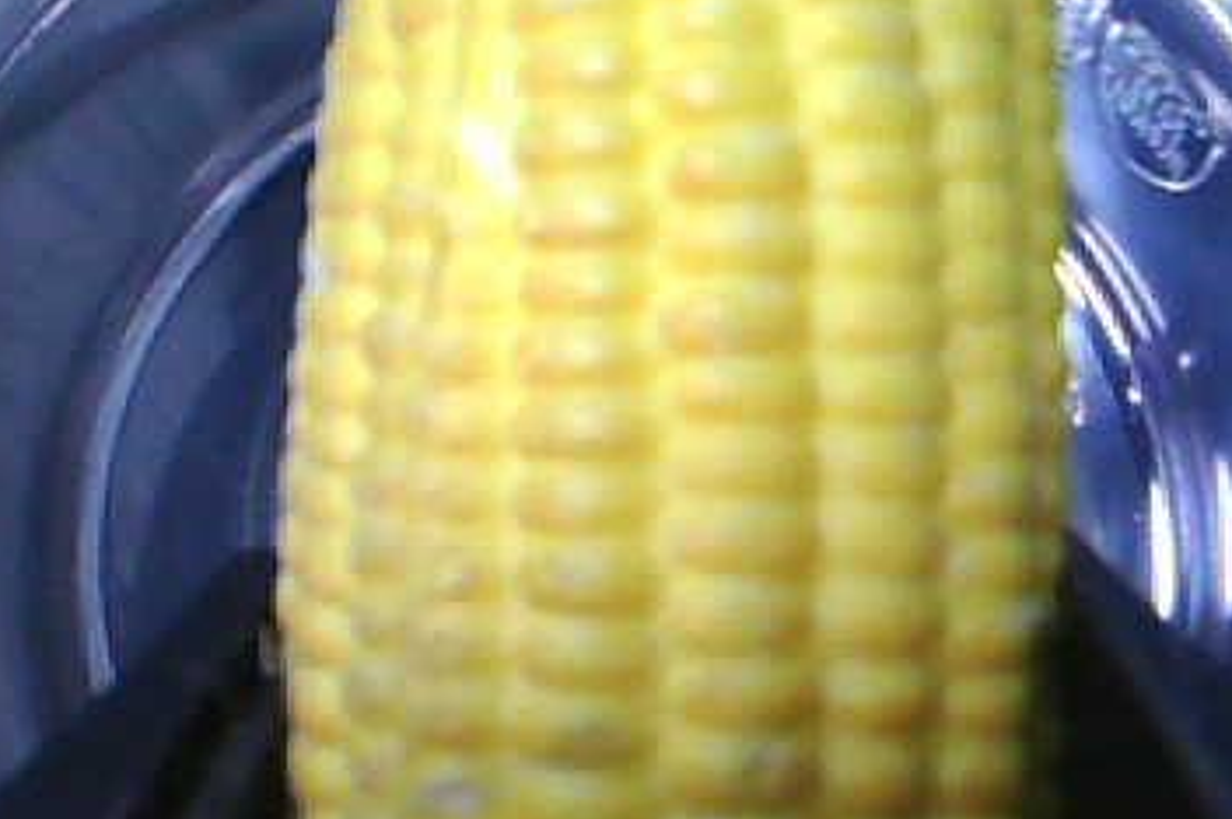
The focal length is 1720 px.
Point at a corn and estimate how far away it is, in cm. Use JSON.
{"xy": [673, 484], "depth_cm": 8.0}
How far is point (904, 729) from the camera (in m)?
0.082
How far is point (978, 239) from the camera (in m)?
0.087
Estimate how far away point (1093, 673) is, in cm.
8.8
